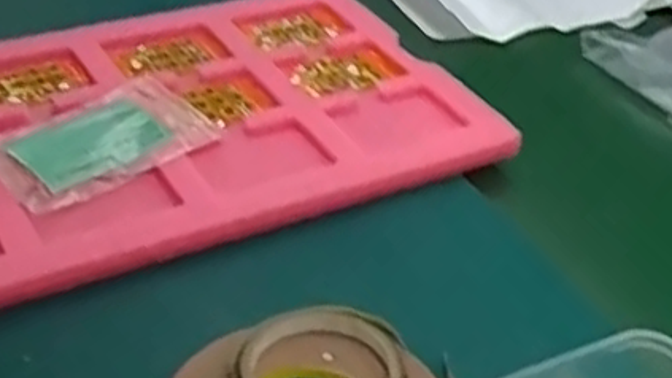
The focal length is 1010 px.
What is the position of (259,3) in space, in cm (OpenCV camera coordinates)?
(-6.8, -16.6, 91.8)

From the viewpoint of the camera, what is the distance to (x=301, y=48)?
2.835 feet

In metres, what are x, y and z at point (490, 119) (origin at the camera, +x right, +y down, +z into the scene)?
(0.116, -0.052, 0.751)

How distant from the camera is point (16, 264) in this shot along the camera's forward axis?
0.607 meters

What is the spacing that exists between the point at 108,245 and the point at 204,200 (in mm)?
74

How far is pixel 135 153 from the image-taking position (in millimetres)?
735

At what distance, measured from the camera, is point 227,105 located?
80.4 cm

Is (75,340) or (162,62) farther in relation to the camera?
(162,62)

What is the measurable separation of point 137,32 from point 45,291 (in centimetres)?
32.9

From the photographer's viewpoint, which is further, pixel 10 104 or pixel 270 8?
pixel 270 8

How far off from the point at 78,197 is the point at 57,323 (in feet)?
0.333

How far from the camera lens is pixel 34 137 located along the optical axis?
75.1cm

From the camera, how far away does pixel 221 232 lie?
2.176ft

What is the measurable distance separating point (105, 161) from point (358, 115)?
18.9cm

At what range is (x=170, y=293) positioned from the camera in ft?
2.049

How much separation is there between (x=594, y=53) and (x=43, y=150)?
1.610 ft

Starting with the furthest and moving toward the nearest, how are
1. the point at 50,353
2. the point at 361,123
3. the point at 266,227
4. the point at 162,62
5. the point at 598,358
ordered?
the point at 162,62, the point at 361,123, the point at 266,227, the point at 50,353, the point at 598,358

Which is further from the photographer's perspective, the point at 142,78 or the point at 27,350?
the point at 142,78

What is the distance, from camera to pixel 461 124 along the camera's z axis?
0.752 metres

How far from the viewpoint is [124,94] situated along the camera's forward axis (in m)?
0.779

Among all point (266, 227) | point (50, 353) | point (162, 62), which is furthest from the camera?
point (162, 62)

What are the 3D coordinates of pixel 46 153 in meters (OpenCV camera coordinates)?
(-0.208, -0.025, 0.742)

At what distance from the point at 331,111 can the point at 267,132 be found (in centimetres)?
5.7
